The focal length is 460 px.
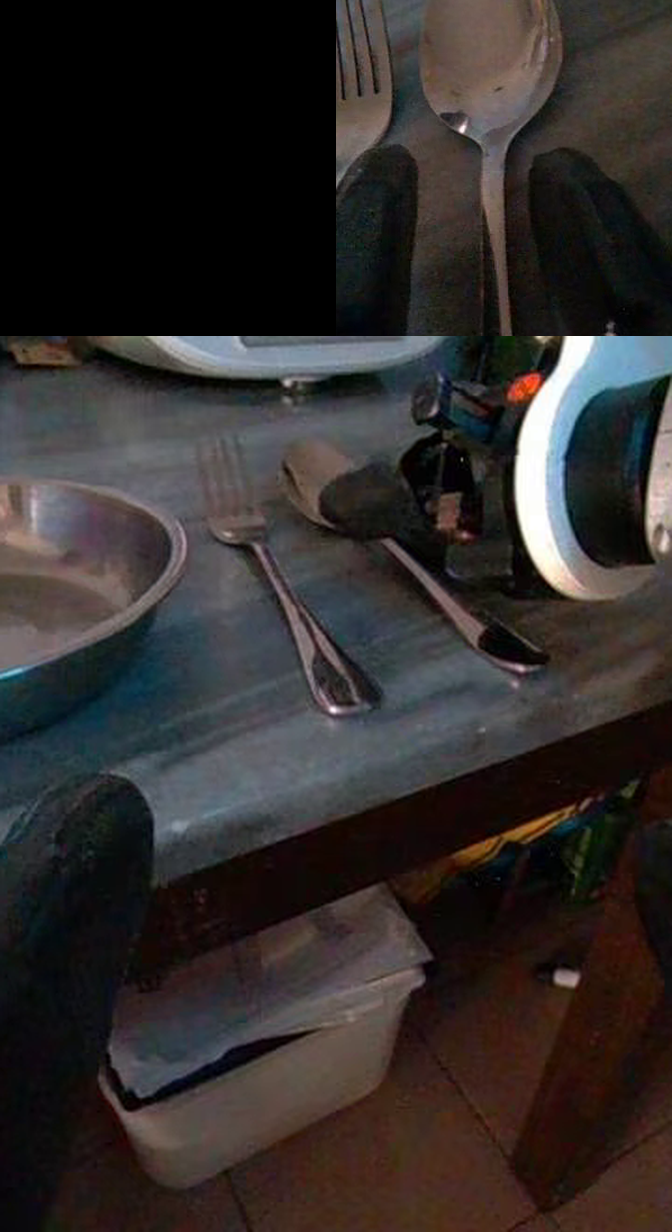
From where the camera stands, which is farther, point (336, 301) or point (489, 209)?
point (489, 209)

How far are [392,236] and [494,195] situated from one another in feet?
0.140

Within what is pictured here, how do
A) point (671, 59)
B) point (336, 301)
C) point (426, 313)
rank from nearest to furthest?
point (336, 301) < point (426, 313) < point (671, 59)

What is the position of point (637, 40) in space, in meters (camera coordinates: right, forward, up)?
(0.034, 0.119, 0.033)

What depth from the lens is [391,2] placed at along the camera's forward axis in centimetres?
15.2

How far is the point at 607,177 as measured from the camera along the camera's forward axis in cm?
9.5

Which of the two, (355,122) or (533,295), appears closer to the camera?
(533,295)

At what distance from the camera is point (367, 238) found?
0.066 meters

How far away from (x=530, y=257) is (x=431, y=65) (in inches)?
2.49

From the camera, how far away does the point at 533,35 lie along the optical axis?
4.93 inches

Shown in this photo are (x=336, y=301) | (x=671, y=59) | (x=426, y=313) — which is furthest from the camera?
(x=671, y=59)

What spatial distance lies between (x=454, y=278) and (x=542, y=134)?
4.5cm

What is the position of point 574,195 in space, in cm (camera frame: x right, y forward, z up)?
(1.3, 8.5, -0.5)

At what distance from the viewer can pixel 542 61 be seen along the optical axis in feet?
0.406

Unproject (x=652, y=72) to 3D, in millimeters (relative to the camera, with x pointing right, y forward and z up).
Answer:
(36, 114, 23)

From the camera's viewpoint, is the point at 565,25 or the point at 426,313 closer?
the point at 426,313

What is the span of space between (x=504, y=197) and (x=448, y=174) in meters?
0.015

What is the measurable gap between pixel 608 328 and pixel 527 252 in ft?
0.125

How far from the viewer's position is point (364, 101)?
0.131m

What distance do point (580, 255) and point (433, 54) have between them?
0.261ft

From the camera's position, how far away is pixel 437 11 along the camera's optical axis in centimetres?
13.0

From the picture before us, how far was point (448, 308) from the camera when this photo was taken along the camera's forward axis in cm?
9.1

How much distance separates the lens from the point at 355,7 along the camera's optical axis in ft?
0.520
